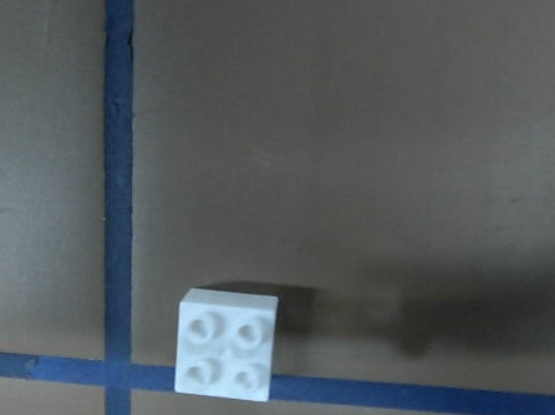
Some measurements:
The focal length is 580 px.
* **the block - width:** 0.03 m
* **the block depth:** 0.19 m
